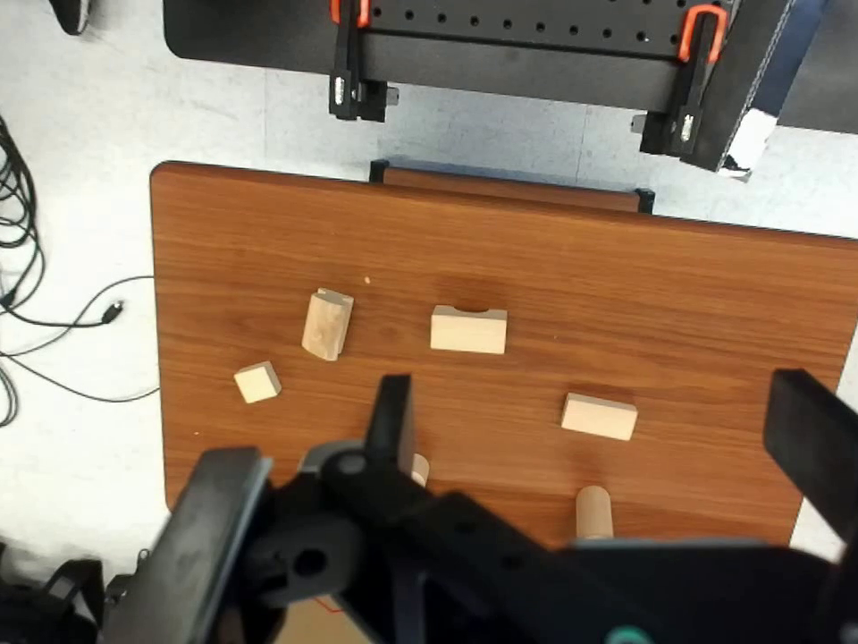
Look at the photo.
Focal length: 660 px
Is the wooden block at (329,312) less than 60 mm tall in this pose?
Yes.
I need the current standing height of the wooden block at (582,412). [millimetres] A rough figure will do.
About 16 mm.
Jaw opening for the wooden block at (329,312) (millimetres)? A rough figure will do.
About 35 mm.
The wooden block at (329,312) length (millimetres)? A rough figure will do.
About 56 mm.
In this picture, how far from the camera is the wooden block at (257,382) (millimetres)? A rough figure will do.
About 585 mm.
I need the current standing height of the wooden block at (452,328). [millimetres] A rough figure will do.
About 23 mm.
